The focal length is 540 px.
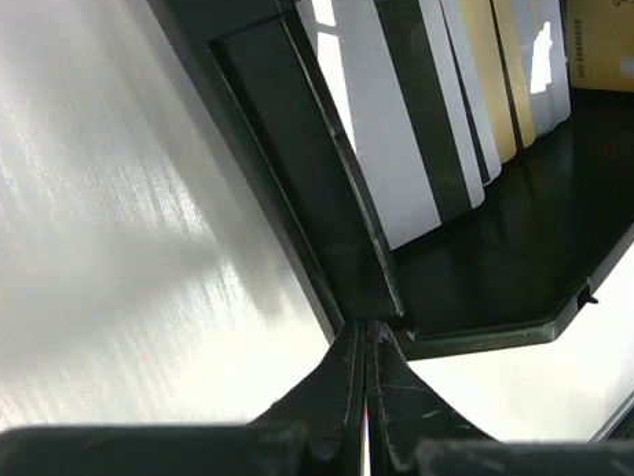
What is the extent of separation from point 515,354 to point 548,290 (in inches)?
6.23

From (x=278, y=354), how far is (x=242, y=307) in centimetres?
2.5

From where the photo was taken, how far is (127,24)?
0.138 metres

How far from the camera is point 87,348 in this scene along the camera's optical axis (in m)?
0.150

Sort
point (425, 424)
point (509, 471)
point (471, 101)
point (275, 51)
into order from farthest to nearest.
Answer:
1. point (471, 101)
2. point (275, 51)
3. point (425, 424)
4. point (509, 471)

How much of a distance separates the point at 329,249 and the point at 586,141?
0.126 metres

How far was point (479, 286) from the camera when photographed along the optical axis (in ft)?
0.520

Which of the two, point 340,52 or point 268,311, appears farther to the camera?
point 268,311

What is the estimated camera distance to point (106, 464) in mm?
33

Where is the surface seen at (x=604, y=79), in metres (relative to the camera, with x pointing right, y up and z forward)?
(0.120, 0.066, 0.217)

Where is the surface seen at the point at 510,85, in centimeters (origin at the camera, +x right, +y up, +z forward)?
(7.0, 5.5, 19.2)

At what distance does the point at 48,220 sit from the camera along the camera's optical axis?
0.138m

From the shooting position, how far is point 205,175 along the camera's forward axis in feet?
0.522

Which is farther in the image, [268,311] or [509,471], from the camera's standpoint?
[268,311]

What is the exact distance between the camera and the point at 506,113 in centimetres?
19.5

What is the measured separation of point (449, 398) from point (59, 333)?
0.186 meters

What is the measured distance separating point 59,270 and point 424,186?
0.353 ft

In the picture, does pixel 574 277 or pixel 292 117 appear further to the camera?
pixel 574 277

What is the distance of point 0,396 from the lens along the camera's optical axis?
0.140 metres

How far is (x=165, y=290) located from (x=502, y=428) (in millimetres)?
232

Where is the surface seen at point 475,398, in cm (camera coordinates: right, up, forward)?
(8.4, -8.6, 27.7)

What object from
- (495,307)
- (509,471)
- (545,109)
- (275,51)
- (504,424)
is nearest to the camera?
(509,471)

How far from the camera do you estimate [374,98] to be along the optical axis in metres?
0.148
